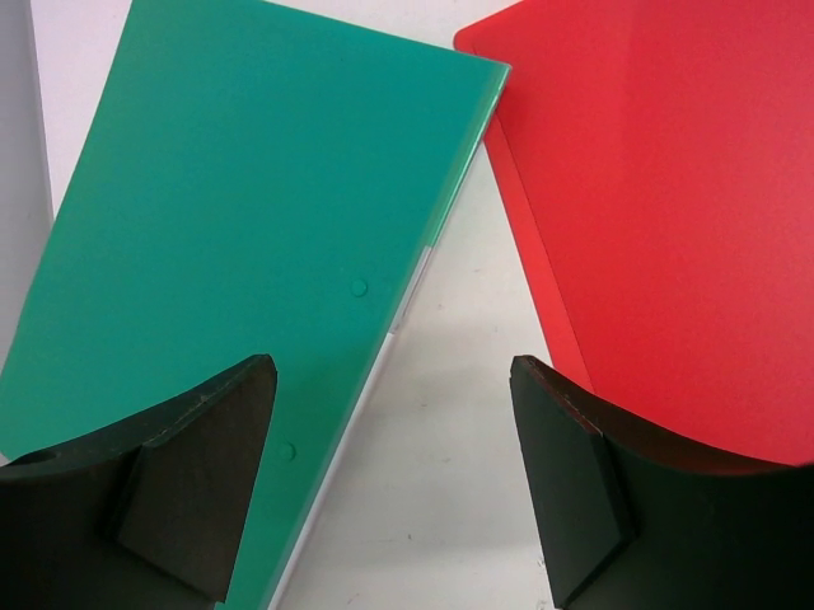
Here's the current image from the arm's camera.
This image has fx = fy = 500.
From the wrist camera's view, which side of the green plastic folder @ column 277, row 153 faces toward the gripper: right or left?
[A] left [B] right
B
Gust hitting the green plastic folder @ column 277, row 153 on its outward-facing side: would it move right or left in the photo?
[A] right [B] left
A
